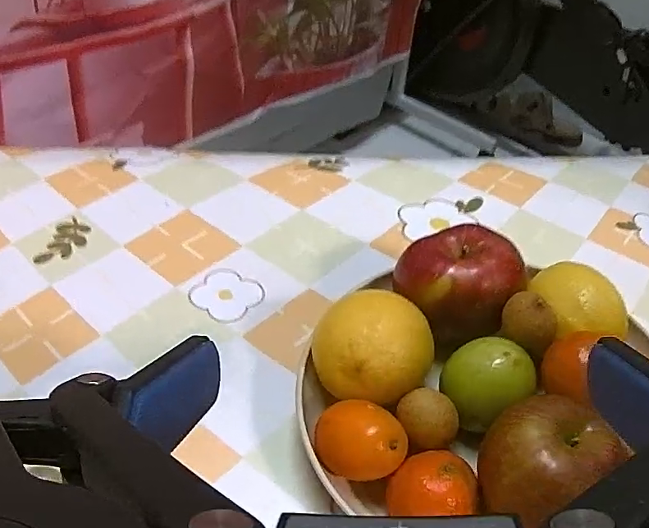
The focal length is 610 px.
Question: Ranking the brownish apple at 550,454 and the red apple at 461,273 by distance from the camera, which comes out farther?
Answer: the red apple

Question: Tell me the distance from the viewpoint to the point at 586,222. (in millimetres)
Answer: 425mm

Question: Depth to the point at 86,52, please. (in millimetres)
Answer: 758mm

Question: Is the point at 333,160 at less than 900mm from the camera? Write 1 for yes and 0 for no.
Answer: 1

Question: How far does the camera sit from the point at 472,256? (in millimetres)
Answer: 298mm

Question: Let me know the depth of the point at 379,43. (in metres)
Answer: 1.221m

